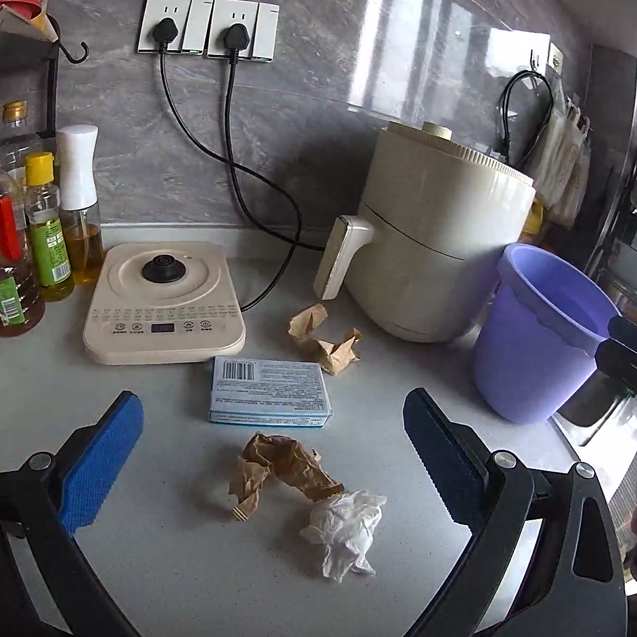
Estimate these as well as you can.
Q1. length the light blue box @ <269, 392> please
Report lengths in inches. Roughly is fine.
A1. 4in

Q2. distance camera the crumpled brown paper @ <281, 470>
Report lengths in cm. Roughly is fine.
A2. 22cm

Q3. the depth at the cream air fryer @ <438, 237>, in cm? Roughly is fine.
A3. 32cm

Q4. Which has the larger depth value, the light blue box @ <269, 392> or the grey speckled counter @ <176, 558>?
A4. the light blue box

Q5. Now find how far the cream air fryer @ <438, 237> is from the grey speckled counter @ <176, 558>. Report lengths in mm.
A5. 381mm

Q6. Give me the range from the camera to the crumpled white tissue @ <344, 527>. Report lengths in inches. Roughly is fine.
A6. 7in

